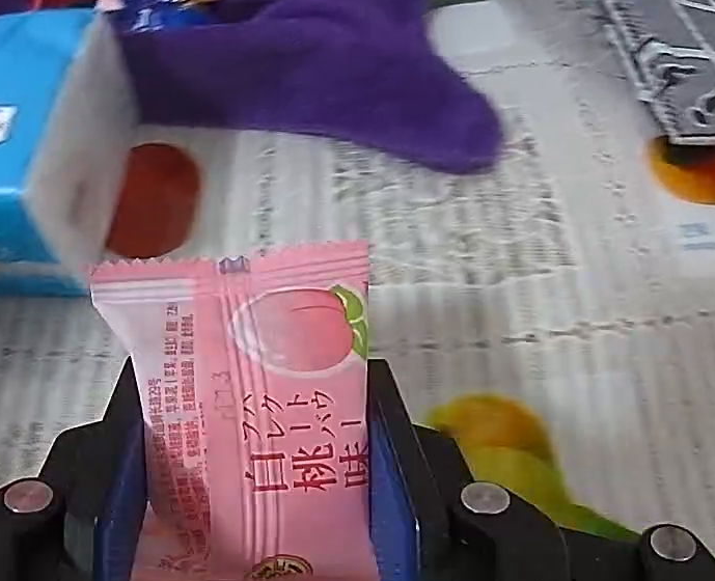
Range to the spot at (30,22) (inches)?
6.8 inches
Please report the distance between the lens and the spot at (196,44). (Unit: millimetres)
204 millimetres
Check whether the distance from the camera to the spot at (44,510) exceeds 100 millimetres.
No
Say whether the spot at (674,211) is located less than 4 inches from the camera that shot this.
No
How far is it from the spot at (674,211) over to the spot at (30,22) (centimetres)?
22.9 centimetres
